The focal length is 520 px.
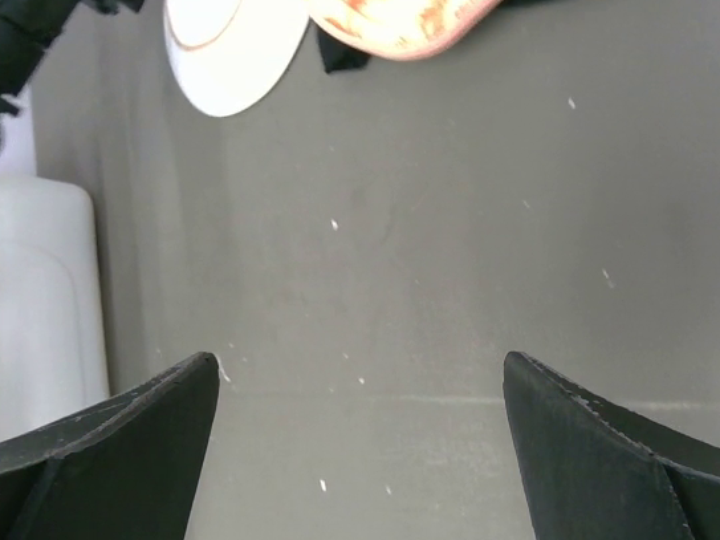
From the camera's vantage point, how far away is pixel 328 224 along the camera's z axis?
36.4 cm

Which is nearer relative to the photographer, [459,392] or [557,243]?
[557,243]

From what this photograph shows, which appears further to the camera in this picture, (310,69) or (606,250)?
(310,69)

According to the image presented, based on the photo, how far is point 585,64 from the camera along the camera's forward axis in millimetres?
247

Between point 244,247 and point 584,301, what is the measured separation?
274 millimetres

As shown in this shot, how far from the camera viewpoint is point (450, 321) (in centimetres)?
29.8

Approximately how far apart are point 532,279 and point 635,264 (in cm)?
5.0

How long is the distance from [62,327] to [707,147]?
1.949 feet

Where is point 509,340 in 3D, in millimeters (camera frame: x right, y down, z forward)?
(80, 37, 273)

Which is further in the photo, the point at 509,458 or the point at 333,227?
the point at 333,227

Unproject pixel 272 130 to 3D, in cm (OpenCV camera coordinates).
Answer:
(-6.7, -10.7, 40.4)

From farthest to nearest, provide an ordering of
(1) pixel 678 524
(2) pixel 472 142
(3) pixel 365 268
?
(3) pixel 365 268
(2) pixel 472 142
(1) pixel 678 524

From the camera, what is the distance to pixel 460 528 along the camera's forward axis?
293mm

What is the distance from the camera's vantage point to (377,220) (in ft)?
1.096

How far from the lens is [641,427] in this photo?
0.289 feet

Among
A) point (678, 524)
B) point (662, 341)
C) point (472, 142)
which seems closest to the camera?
point (678, 524)

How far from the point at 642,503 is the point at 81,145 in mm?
723

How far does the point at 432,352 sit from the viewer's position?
30.6cm

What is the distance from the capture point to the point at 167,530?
0.361 feet

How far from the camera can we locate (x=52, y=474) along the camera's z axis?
7.0cm

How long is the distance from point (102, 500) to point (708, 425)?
23.1 cm

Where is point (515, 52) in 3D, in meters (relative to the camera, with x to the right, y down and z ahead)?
(0.081, -0.113, 0.272)

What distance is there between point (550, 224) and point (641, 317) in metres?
0.061
